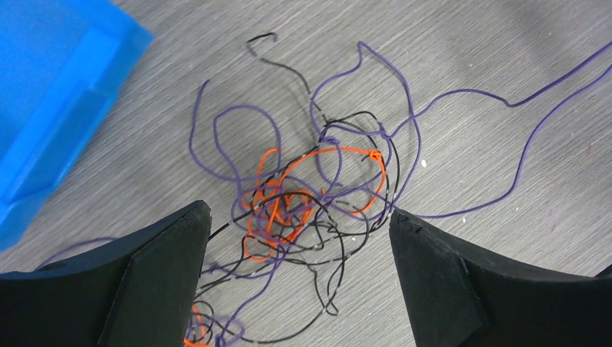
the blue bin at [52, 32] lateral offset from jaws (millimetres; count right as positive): -153
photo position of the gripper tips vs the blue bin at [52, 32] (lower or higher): lower
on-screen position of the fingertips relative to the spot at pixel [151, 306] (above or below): above
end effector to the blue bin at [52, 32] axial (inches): 4.2
